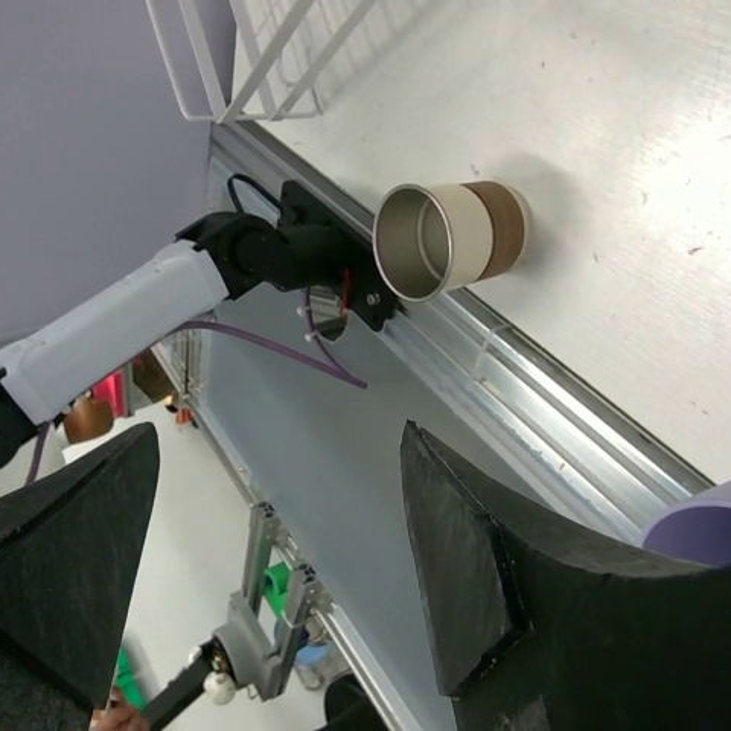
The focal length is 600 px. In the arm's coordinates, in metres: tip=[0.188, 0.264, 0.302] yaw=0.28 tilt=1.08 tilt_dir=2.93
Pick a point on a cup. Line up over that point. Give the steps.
Cup: at (424, 258)
Going straight down, the gripper lands: right of the image
Offset right in the image ≈ -0.216 m
Offset up in the image ≈ -0.041 m
Image right, in the arm's axes = (cos(yaw), sin(yaw)) = (cos(0.28), sin(0.28)) = (0.961, 0.276)
Image up, in the arm's axes = (-sin(yaw), cos(yaw)) = (-0.276, 0.961)
Move = offset right × image right + offset up × image up = -0.216 × (0.961, 0.276) + (-0.041) × (-0.276, 0.961) = (-0.196, -0.099) m
Goal = tip + move = (0.188, 0.264) + (-0.196, -0.099) = (-0.008, 0.165) m
Distance to move = √((-0.196)² + (-0.099)²) = 0.220 m
Already lined up (within 0.02 m)? 0.220 ≥ 0.02, so no
